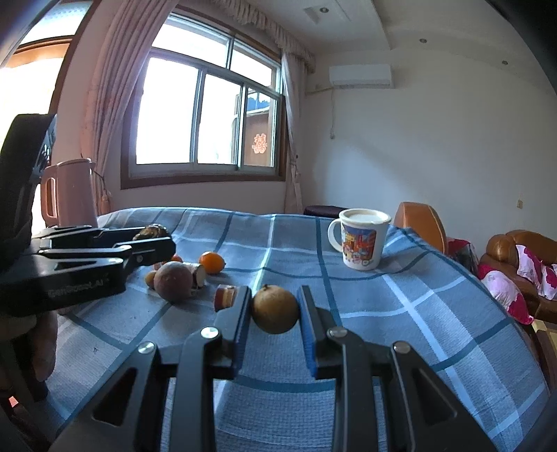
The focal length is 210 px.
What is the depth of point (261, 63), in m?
1.955
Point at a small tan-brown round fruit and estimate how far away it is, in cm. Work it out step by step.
Pixel: (275, 308)
Edges: (259, 328), (289, 291)
Span in pixels = sqrt((289 - 259)^2 + (328 - 291)^2) = 48 px
Real span: about 2.5 cm
Depth = focal length * real span / span in pixels = 210 * 2.5 / 48 = 10.9 cm
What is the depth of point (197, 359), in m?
0.062
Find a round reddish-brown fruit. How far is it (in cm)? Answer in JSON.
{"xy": [173, 281], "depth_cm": 22.9}
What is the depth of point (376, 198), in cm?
225.5
